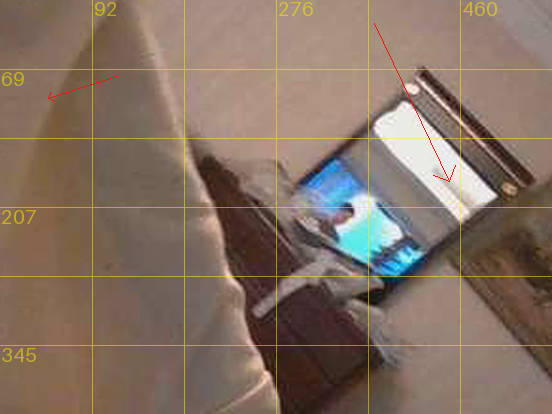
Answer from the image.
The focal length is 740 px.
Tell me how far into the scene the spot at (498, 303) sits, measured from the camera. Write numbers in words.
Eleven feet
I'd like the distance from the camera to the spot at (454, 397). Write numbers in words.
Eleven feet
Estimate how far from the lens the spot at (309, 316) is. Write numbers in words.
Ten feet
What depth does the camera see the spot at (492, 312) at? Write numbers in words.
Eleven feet
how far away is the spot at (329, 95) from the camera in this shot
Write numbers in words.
Thirteen feet
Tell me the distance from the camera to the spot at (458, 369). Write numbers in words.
Eleven feet
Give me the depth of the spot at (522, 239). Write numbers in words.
Twelve feet
